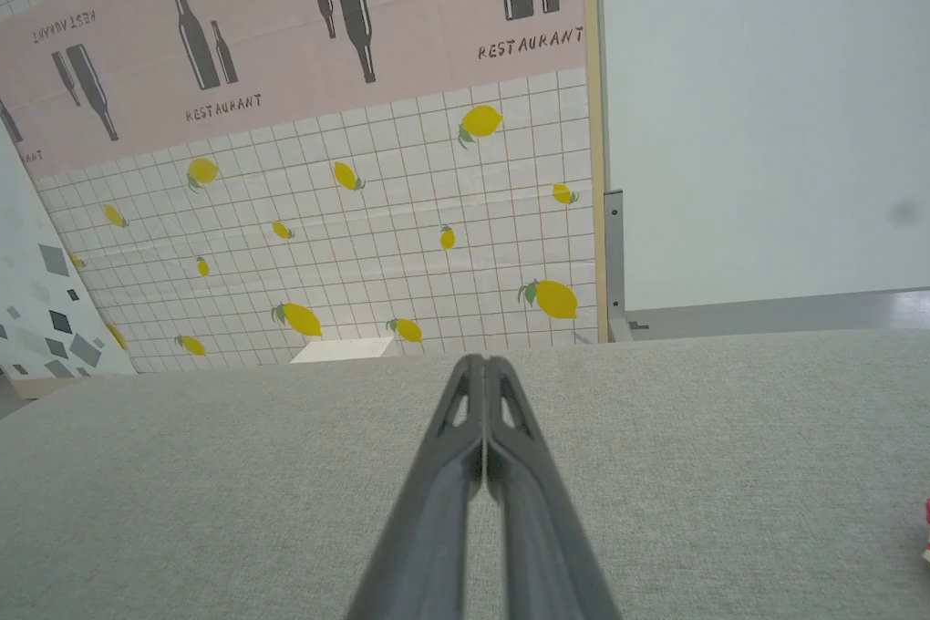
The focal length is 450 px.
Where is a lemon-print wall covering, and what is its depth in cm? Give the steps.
Location: (379, 220)
Edge pixels: (309, 116), (332, 339)
Apparent span = √((332 − 309)² + (339 − 116)²) = 224 px
Actual span ≈ 48.2 cm
Depth = focal length × actual span / apparent span = 450 × 48.2 / 224 = 96.8 cm
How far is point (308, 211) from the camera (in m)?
0.94
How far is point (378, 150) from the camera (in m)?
0.86
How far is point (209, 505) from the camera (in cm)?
30.3
